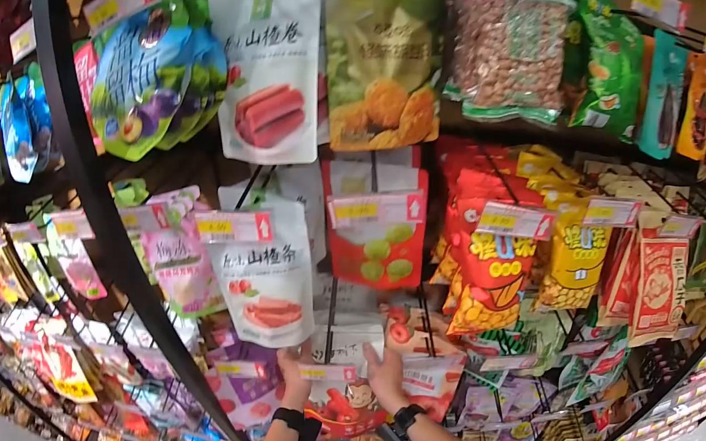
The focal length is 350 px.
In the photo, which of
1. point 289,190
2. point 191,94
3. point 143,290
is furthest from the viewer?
point 289,190

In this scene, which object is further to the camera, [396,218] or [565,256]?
[565,256]

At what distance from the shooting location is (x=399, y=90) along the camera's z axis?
390 millimetres

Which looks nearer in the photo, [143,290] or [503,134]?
[143,290]

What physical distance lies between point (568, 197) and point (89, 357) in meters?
1.200

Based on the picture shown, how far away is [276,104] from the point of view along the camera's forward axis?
35.0cm

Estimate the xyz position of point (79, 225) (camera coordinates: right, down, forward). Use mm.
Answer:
(-390, -7, 385)

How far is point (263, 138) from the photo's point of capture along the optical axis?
0.369 meters

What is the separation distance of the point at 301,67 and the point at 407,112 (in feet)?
0.459

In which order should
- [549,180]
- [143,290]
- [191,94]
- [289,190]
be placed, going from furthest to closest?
[289,190] > [549,180] > [143,290] > [191,94]

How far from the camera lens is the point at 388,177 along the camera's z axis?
1.711 feet

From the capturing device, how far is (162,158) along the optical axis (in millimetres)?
601

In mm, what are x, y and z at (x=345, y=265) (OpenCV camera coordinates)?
(-13, 83, 635)

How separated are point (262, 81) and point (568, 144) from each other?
1.958 feet

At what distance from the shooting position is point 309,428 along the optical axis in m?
0.518

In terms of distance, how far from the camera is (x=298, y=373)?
557mm

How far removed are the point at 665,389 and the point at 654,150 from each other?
825 millimetres

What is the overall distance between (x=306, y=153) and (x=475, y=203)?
0.224 m

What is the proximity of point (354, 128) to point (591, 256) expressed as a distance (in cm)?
38.3

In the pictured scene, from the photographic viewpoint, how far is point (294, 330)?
492mm

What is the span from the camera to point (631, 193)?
1.581 feet

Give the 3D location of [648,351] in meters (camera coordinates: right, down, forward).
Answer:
(0.947, 0.380, 0.752)

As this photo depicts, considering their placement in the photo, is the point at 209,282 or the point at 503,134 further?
the point at 503,134
